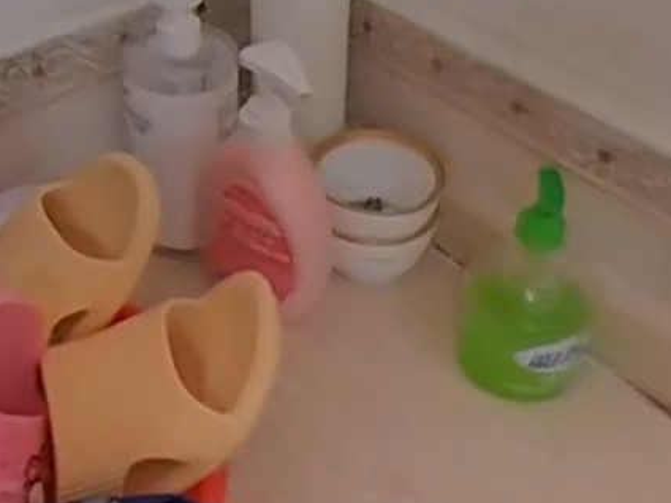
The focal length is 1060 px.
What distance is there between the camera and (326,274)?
75.5 centimetres

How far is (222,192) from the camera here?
70.9 centimetres

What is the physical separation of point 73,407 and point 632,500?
35.2 cm

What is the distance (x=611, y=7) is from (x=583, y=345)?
8.68 inches

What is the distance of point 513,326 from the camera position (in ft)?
2.29

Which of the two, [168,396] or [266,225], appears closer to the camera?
[168,396]

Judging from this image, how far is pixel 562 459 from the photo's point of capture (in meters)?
0.69

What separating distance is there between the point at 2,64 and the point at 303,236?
243mm

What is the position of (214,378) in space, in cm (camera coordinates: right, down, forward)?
(-6.2, 6.4, 54.4)

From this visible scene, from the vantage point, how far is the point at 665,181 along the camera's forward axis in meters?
0.68

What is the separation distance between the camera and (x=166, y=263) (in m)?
0.80

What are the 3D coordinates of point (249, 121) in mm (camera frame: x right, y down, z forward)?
(-57, -86, 685)

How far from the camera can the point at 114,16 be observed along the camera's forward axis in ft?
2.54

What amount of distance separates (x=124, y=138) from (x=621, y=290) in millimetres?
382

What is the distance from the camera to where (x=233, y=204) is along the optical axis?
2.334 feet

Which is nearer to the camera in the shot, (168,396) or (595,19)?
(168,396)

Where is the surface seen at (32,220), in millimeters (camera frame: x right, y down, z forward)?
(-174, -18, 597)

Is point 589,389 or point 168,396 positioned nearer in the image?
point 168,396

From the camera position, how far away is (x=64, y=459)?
1.772ft

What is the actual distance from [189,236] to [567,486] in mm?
317

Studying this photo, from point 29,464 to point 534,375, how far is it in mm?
337
